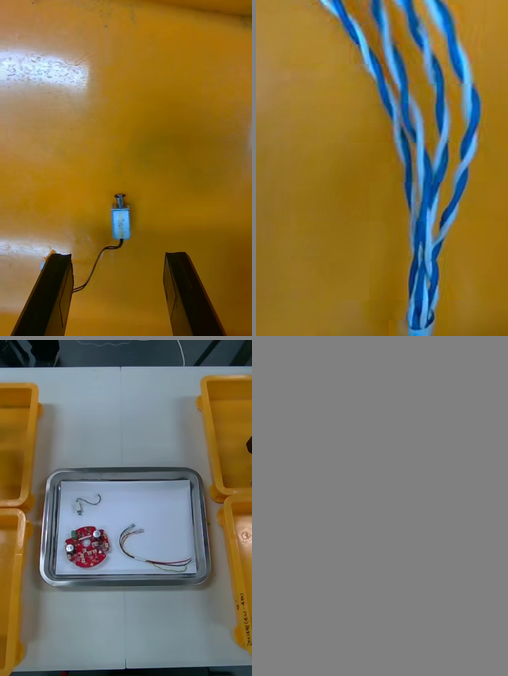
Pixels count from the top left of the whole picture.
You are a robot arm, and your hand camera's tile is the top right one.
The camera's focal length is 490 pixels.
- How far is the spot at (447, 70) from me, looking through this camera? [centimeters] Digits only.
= 8.5
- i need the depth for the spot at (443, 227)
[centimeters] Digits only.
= 9.9
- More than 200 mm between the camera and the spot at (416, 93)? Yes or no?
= No.
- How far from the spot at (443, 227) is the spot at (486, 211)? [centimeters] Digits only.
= 0.9
